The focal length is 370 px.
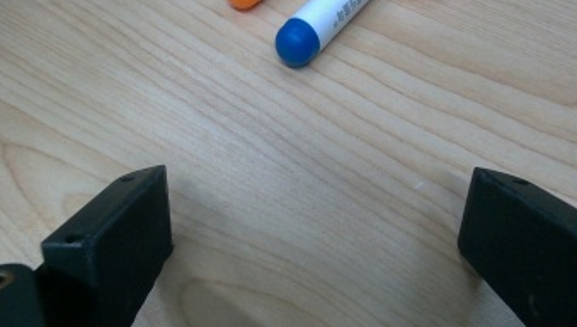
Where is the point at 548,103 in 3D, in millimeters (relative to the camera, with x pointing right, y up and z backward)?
(88, 20, -127)

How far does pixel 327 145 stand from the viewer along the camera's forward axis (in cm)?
11.8

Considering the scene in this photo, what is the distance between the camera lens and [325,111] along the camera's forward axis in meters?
0.124

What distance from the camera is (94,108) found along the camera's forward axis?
0.123 metres

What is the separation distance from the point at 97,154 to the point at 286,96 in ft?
0.210

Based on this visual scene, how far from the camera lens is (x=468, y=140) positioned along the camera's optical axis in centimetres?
12.0

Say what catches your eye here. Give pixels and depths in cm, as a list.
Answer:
- blue-capped marker (327, 19): 12.7 cm

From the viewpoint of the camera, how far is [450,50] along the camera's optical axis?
0.452 ft

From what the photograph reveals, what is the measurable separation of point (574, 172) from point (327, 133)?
0.076m

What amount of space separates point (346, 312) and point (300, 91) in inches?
2.84

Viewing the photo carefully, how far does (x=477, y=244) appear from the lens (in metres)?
0.085

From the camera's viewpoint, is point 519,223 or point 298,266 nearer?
point 519,223

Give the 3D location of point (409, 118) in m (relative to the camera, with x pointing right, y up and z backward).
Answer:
(0.040, 0.015, -0.123)

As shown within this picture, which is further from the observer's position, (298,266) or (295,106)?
(295,106)

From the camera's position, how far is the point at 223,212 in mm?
106

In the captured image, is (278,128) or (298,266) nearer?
(298,266)

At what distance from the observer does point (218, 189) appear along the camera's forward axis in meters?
0.110
